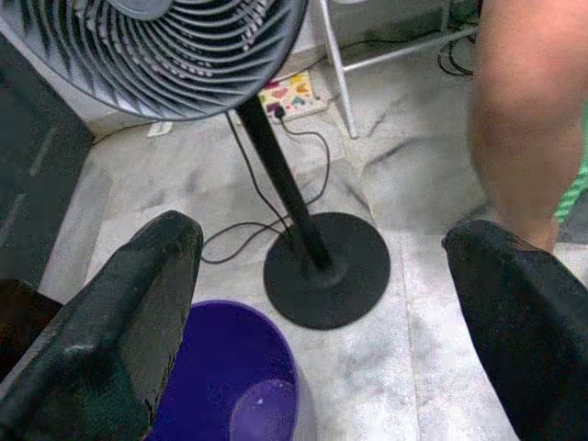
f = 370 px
How much more remote from the camera is pixel column 455, row 196 than pixel column 514, row 219, in inches?
13.3

Give me the range from the camera to pixel column 488, row 185. Report lengths in inches.
19.4

the depth at pixel column 340, row 245, in inches?
33.8

Is the distance from the camera to pixel column 477, row 105 greater than the distance to pixel column 327, row 344? (yes/no)
No

